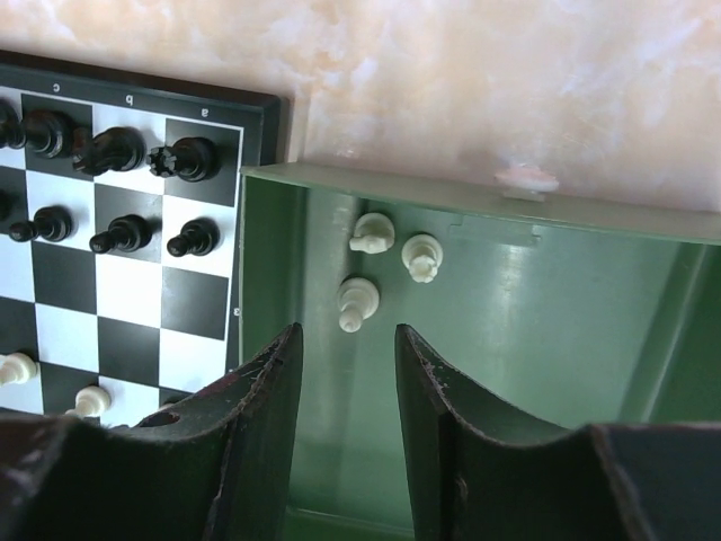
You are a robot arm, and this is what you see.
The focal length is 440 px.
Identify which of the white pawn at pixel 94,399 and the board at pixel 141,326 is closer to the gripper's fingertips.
The board.
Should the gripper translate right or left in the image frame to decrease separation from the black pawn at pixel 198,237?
Left.
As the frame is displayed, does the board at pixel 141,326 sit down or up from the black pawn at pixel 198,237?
Down.
